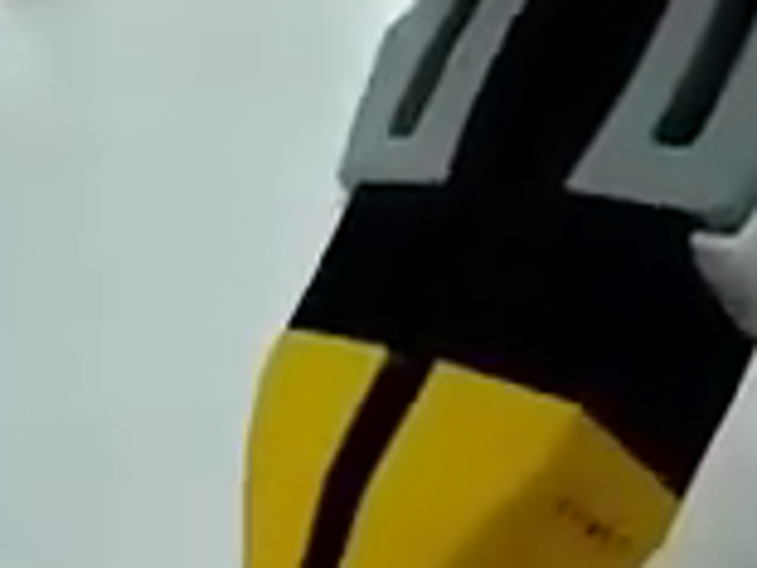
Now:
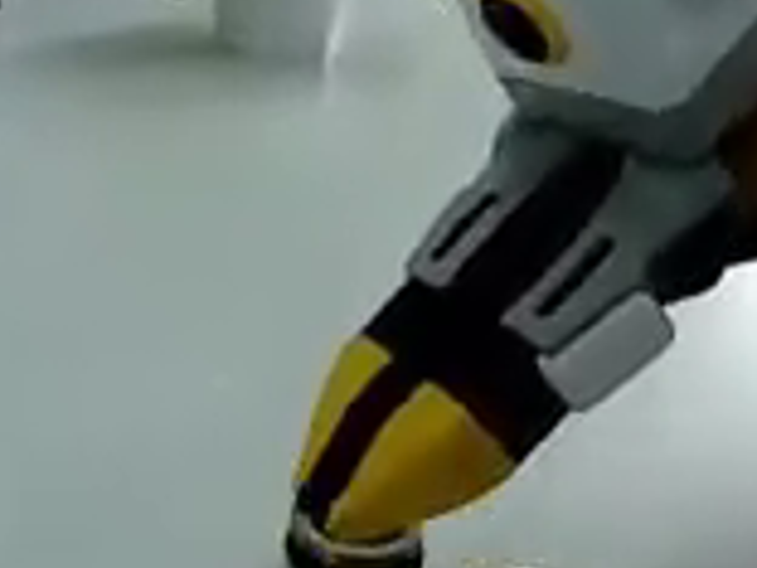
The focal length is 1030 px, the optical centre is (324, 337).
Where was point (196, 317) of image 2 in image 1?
out of view
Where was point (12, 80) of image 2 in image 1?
out of view
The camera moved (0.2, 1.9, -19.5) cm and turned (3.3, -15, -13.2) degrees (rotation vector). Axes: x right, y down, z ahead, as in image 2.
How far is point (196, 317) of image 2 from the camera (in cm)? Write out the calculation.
Same point in image 1: out of view, so can't triangulate
Estimated depth ≈ 46.7 cm
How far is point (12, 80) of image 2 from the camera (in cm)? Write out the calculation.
Same point in image 1: out of view, so can't triangulate
Estimated depth ≈ 85.0 cm
